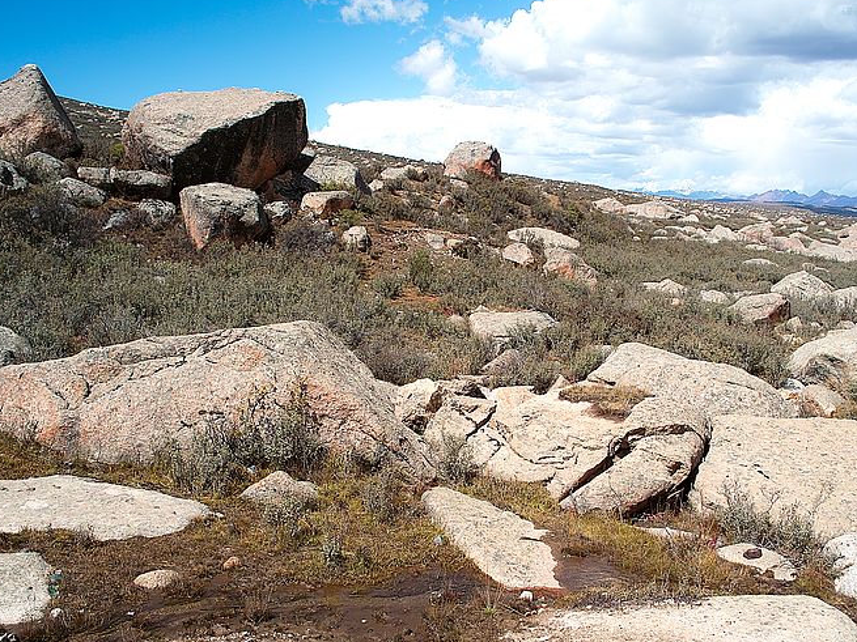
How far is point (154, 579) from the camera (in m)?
5.020
